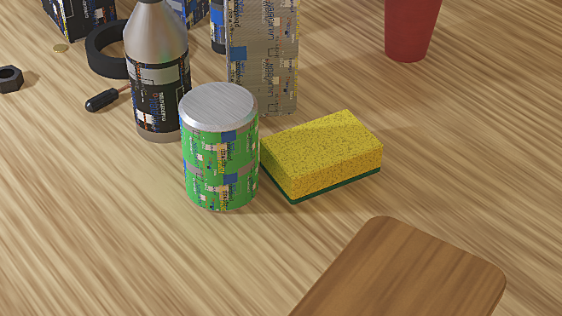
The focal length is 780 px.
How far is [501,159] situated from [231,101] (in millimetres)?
305

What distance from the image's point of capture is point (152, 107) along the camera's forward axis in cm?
81.2

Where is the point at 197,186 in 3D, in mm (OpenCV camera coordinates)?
(-81, 27, 749)

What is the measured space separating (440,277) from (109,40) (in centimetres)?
69.1

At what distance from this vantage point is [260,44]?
2.674 ft

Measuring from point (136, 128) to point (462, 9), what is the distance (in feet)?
1.58

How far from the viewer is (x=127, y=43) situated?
77.3cm

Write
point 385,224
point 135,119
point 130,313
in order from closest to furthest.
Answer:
point 385,224 < point 130,313 < point 135,119

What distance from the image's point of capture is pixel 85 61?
95.8 centimetres

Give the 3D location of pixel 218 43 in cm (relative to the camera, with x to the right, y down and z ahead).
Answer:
(-7.7, -14.2, 96.3)

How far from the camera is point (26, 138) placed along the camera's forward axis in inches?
33.38

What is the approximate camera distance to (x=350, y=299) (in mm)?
386

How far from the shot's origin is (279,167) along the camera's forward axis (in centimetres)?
77.1

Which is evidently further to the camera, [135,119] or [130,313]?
[135,119]

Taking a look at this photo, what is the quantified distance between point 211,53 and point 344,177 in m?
0.28

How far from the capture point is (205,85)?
74.0 centimetres

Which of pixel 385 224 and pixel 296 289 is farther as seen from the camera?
pixel 296 289
